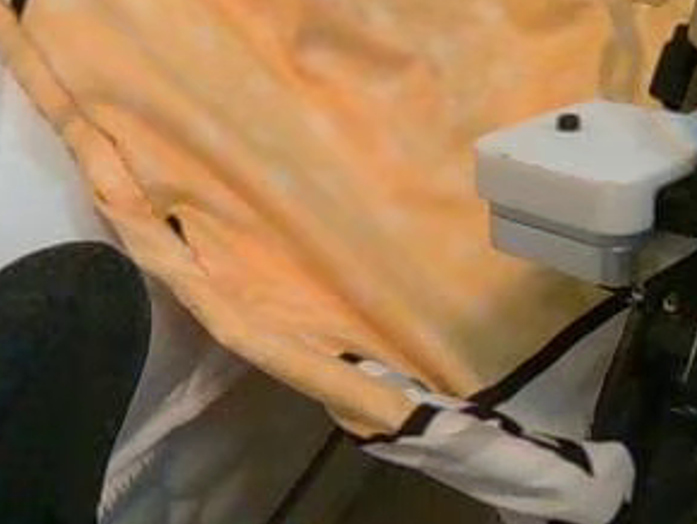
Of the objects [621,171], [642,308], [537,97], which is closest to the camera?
[621,171]

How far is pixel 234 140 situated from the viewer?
31.5cm

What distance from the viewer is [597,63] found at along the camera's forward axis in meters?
0.374

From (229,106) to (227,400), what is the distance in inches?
4.78

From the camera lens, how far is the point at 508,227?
0.220 metres

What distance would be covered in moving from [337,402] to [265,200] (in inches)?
3.15

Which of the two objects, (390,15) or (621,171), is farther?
(390,15)

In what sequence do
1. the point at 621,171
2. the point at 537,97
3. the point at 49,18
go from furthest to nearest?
1. the point at 537,97
2. the point at 49,18
3. the point at 621,171

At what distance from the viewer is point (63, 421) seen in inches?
3.09

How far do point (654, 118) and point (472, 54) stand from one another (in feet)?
0.479

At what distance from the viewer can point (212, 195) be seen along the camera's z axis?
310 mm

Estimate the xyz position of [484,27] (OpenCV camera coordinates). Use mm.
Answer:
(51, -88, 365)

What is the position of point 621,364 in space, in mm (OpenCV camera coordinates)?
(76, 29, 271)

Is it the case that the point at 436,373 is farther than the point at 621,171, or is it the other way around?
the point at 436,373

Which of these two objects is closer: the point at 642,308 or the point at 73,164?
the point at 642,308

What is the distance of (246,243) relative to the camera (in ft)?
1.016

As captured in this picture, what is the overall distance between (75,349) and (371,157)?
25.6 centimetres

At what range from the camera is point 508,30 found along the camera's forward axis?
369mm

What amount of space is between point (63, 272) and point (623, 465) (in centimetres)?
19.7

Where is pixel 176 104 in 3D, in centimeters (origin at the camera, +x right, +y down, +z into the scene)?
(-5.5, -5.0, 31.2)

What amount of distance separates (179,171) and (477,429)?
0.413ft

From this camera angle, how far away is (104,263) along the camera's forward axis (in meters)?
0.091

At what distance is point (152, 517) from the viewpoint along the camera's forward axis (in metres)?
0.367
